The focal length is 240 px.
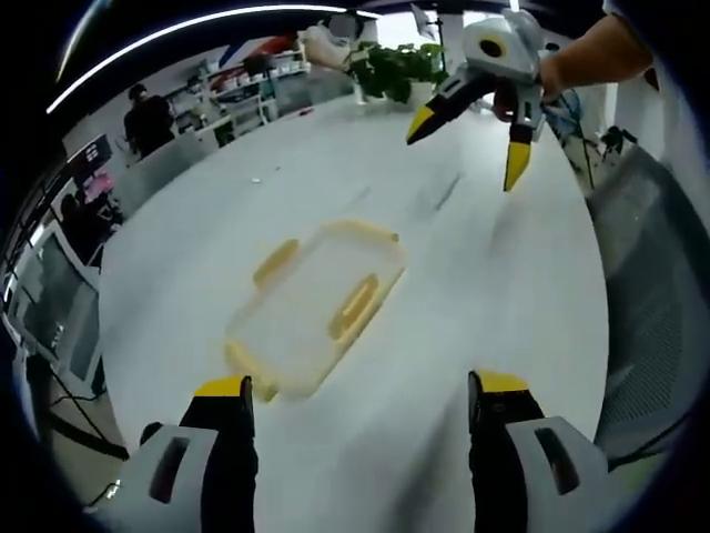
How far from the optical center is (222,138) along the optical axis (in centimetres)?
214.0

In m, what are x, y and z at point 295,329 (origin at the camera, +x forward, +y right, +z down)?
(0.203, -0.059, 0.055)

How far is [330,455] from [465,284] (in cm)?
18.8

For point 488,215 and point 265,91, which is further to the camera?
point 265,91

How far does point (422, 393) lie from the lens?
6.00 inches

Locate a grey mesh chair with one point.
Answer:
(655, 278)

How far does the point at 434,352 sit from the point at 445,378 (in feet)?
0.076

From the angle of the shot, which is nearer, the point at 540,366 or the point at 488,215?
the point at 540,366

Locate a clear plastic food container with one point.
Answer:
[316,305]

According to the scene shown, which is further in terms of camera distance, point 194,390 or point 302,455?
point 194,390

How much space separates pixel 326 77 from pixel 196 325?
1.673 m

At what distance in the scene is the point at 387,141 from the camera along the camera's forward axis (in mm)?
480

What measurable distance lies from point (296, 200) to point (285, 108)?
2412 mm

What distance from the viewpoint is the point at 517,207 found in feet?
0.909

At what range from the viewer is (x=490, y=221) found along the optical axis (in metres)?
0.263

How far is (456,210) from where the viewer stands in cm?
28.5

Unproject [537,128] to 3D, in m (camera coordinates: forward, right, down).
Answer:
(0.156, 0.180, -0.142)

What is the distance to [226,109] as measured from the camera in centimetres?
221.9

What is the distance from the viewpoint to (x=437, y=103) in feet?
0.671

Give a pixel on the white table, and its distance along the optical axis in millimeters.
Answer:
(200,233), 345 millimeters

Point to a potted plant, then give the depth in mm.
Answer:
[394,67], 549 mm
